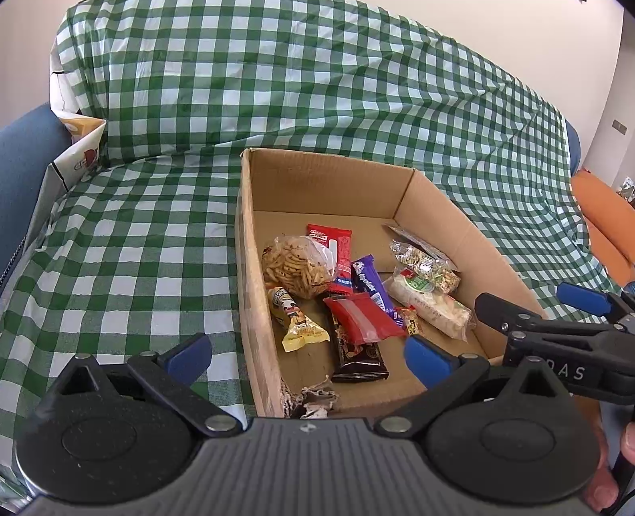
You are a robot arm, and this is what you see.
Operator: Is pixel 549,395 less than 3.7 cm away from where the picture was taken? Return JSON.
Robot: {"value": false}
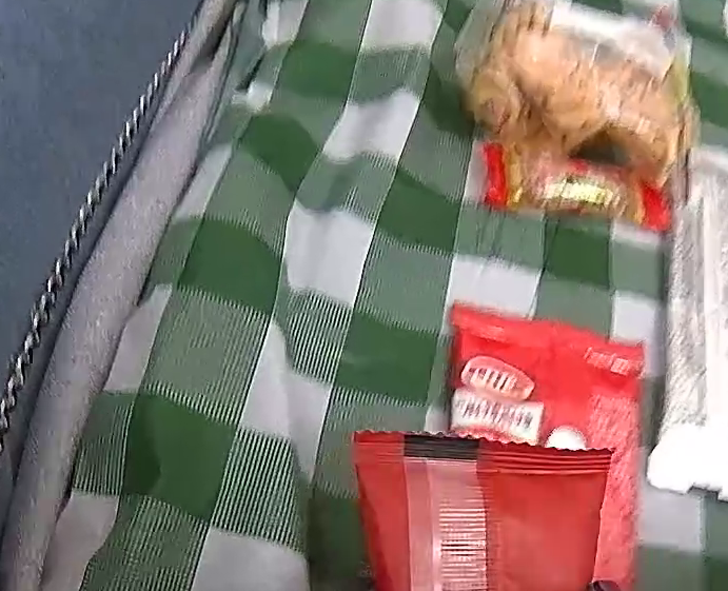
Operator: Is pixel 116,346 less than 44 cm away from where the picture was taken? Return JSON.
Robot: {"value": true}
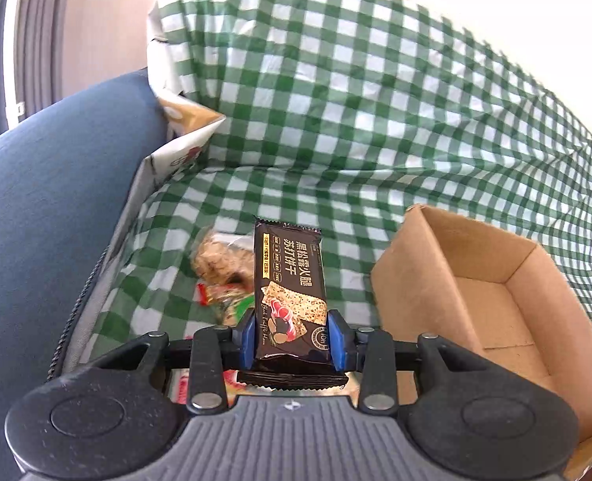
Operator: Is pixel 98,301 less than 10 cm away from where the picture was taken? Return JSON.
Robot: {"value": false}
